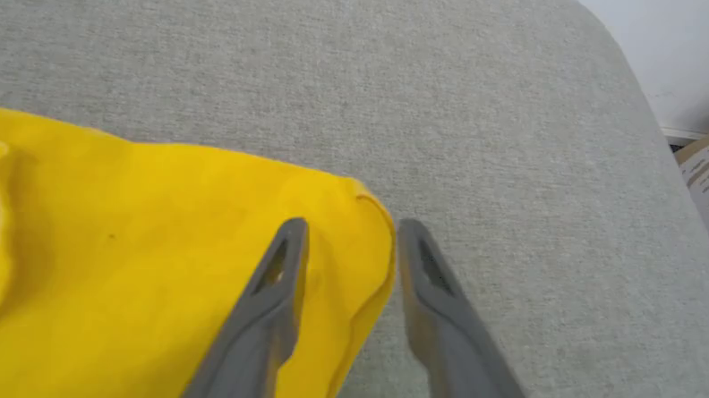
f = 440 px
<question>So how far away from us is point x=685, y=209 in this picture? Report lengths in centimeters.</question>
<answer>24.0 cm</answer>
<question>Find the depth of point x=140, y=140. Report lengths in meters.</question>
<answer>0.145 m</answer>
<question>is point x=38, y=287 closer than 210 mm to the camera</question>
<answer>yes</answer>
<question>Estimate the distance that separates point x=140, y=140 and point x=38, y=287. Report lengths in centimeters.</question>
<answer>5.5 cm</answer>
